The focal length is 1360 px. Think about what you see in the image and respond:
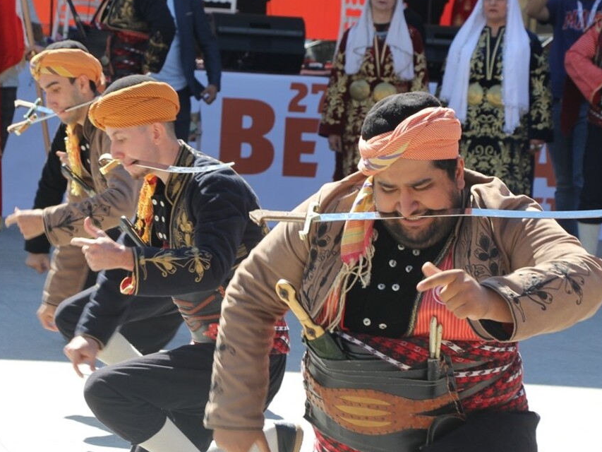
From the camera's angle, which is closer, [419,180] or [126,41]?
[419,180]

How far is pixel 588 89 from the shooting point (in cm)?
867

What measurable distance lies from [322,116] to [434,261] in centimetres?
671

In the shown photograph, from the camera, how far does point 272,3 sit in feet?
47.2

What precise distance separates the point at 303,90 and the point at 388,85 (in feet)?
5.78

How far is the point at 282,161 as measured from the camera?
10.9 metres

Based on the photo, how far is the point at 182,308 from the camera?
169 inches

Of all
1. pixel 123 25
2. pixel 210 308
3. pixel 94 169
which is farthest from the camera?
pixel 123 25

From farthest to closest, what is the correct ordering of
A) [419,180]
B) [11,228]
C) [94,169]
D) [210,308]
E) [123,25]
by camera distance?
[11,228], [123,25], [94,169], [210,308], [419,180]

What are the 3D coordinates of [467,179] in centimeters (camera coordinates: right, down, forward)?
(37, -10, 306)

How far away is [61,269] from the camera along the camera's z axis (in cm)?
526

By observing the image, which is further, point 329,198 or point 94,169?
point 94,169

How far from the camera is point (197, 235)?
3.94m

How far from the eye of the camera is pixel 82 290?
5.73 m

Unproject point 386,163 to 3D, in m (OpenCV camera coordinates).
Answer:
(0.17, -0.13, 2.77)

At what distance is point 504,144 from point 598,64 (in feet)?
2.54

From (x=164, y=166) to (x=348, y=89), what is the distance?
535cm

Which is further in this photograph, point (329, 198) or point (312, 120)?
point (312, 120)

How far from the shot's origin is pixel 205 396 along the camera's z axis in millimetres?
4192

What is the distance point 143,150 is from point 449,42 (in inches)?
322

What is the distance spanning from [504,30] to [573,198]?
1559 mm

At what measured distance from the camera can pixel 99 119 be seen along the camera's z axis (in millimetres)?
4118

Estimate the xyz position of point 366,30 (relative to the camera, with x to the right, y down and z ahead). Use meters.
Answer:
(0.44, -1.32, 9.27)
